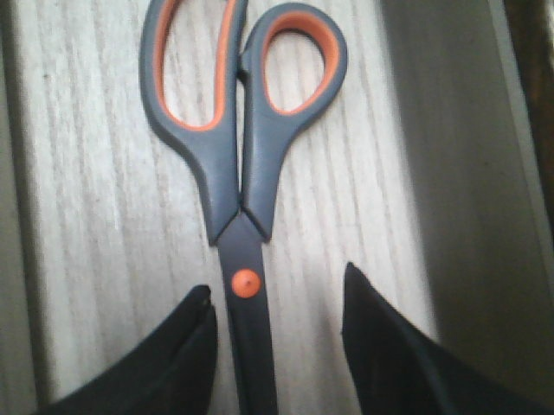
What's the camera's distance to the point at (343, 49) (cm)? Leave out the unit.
17.6
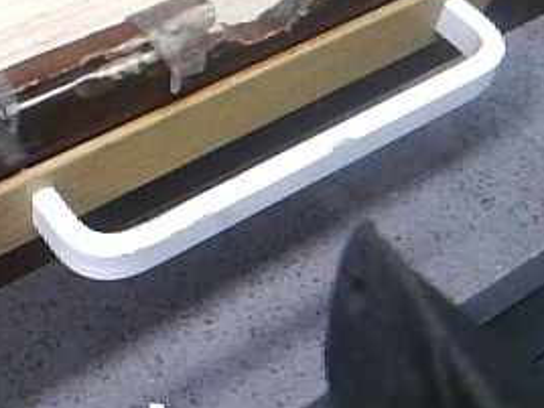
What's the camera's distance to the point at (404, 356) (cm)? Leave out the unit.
10.2
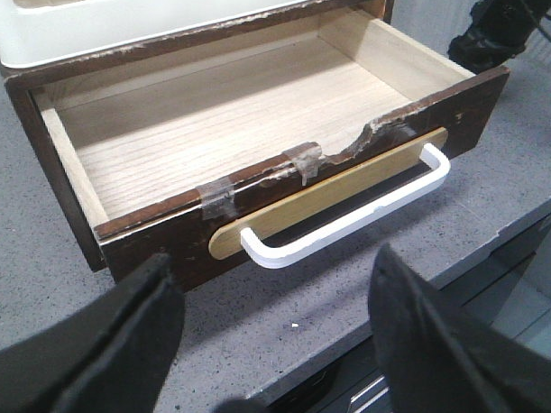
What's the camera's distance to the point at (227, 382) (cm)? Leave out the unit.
36.0
